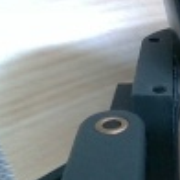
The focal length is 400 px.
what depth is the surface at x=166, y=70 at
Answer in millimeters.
87 mm
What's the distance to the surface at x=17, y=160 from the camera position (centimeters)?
18.8 cm
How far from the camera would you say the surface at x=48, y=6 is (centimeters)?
22.4 cm
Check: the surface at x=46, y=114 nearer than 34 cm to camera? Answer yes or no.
yes
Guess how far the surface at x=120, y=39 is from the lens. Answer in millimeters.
239 mm
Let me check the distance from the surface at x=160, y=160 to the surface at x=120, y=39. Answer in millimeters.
164 mm
